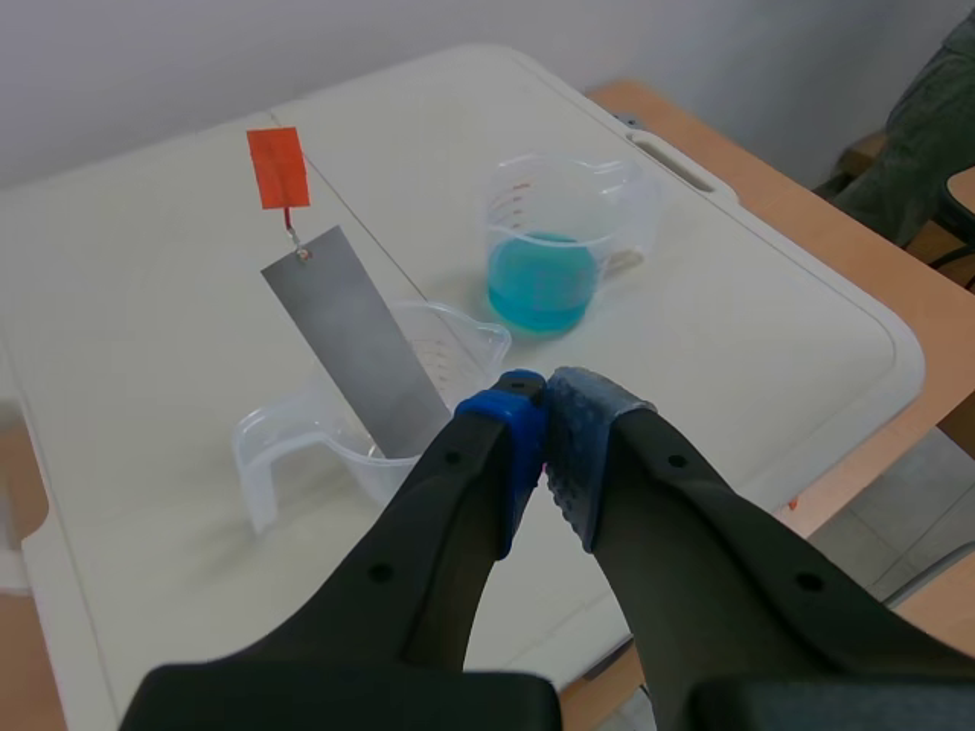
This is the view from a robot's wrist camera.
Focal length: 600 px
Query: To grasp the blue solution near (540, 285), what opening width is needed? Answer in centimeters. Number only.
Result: 7.0
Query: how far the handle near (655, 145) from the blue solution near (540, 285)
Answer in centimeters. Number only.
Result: 27.5
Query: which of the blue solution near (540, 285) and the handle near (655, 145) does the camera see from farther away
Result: handle
